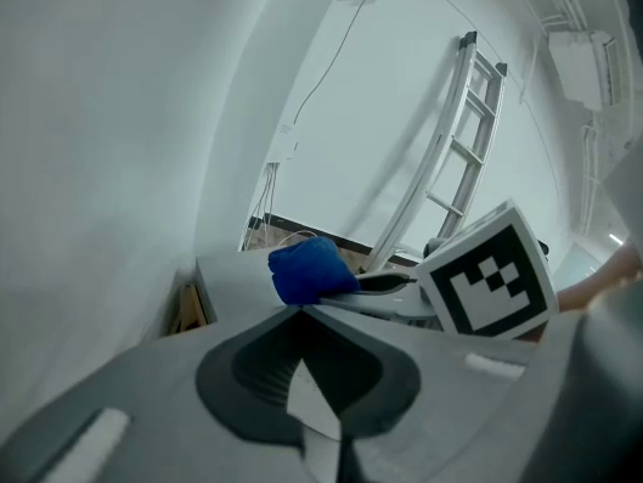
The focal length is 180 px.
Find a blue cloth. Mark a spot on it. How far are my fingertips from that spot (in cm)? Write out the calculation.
Where the fingertips would meet: pixel (309, 299), depth ≈ 11.0 cm
Blue cloth: pixel (309, 270), depth ≈ 18.0 cm
Forward = object depth - fingertip depth = 18.0 - 11.0 = 7.0 cm
Right of the fingertips ≈ 0.4 cm
Down from the fingertips ≈ 0.2 cm
Total distance = sqrt(forward^2 + right^2 + down^2) = sqrt(7.0^2 + 0.4^2 + 0.2^2) = 7.0 cm
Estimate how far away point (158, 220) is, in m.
0.235
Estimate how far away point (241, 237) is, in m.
0.445
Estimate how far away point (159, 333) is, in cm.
31.5
